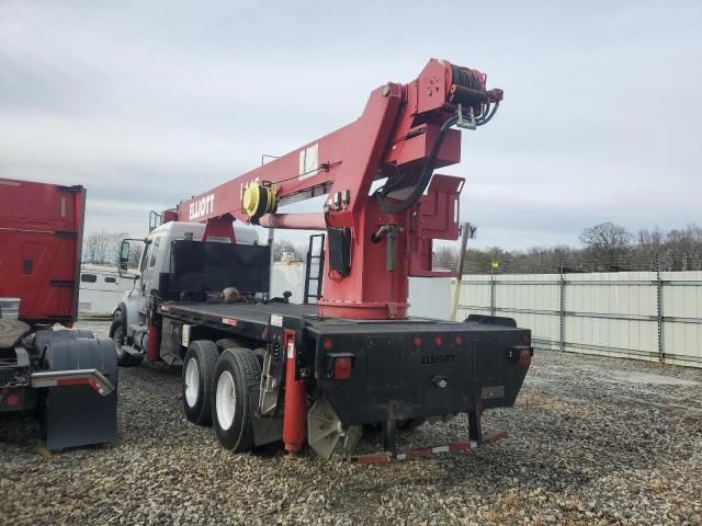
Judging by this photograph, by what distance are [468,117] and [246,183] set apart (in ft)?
13.7

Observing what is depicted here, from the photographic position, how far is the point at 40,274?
22.5 ft

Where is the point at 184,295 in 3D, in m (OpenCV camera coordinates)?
(-2.74, 0.53, 9.10)

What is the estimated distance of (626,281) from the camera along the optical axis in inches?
590

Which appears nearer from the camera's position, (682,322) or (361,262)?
(361,262)

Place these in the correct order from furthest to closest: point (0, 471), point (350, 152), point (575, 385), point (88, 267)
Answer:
point (88, 267)
point (575, 385)
point (350, 152)
point (0, 471)

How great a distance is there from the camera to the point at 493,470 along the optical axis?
5.07 meters

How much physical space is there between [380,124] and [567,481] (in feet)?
12.0

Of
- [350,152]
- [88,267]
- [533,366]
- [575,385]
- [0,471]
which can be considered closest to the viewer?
[0,471]

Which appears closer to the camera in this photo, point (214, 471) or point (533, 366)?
point (214, 471)

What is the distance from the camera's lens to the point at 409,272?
5.56 meters

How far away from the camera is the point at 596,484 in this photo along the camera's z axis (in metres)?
4.82

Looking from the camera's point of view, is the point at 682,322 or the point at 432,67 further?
the point at 682,322

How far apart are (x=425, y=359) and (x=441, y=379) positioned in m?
0.24

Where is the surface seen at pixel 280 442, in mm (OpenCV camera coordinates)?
(-708, 1795, 5527)

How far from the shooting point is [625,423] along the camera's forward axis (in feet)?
23.7

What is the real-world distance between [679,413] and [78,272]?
8.49 m

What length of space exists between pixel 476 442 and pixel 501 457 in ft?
2.67

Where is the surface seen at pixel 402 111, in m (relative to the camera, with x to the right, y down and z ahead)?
(0.49, -1.45, 5.28)

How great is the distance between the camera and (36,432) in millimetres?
5852

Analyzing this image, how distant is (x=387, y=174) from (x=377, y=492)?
2.95 metres

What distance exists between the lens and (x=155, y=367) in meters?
10.5

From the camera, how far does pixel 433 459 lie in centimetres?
530
